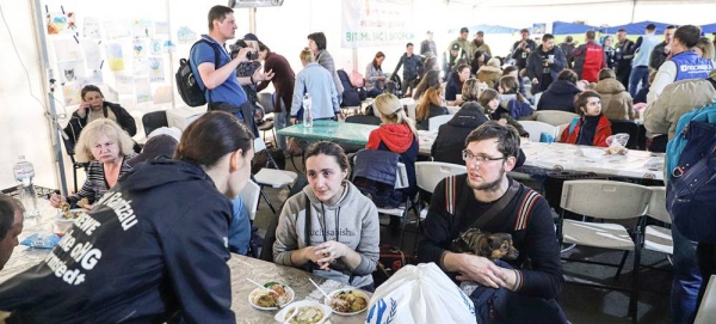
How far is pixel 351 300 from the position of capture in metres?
1.72

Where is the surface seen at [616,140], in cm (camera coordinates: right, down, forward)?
(197, -16, 389)

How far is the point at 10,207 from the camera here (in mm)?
1713

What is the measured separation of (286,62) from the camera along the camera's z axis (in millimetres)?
6297

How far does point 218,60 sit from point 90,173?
1.10 meters

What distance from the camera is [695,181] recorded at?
1949mm

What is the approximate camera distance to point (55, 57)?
15.5ft

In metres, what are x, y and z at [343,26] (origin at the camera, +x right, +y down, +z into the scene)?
(-0.25, -2.27, 8.56)

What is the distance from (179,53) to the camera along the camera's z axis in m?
5.96

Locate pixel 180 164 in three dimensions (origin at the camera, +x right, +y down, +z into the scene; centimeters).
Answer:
(-44, 1, 125)

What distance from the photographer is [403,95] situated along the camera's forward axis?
32.8 ft

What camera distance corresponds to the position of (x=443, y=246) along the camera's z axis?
211cm

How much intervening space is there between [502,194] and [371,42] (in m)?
7.91

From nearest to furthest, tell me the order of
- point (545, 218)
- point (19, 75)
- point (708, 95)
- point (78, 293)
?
1. point (78, 293)
2. point (545, 218)
3. point (708, 95)
4. point (19, 75)

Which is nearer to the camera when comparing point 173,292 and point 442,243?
point 173,292

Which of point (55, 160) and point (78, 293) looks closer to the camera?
point (78, 293)

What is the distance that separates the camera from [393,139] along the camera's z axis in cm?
376

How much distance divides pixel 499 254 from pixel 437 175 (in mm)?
1552

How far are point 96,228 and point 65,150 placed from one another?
438 centimetres

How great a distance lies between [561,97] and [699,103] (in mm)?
2721

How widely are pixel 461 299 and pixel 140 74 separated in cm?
506

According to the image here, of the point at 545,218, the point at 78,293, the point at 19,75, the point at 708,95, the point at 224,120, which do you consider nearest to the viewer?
the point at 78,293

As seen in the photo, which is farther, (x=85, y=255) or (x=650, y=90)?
(x=650, y=90)
